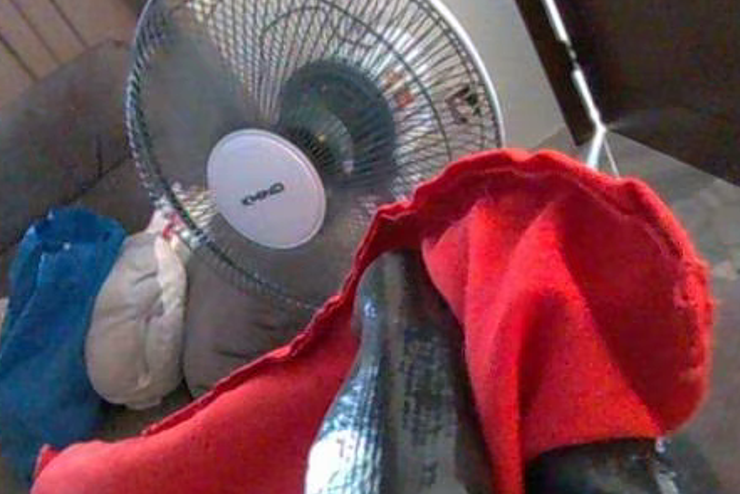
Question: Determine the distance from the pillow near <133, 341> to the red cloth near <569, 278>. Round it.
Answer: 103cm

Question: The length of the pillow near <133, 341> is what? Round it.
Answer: 28cm

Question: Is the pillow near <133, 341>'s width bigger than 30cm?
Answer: no

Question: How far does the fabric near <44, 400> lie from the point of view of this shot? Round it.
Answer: 99cm

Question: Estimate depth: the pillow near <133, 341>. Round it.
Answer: 100cm

